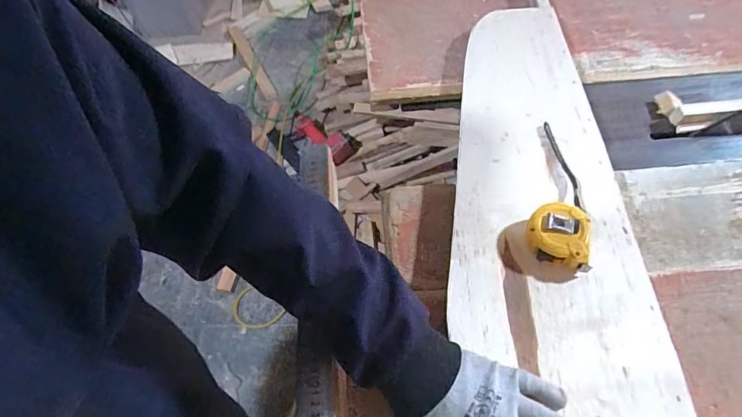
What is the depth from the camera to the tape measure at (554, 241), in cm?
49.3
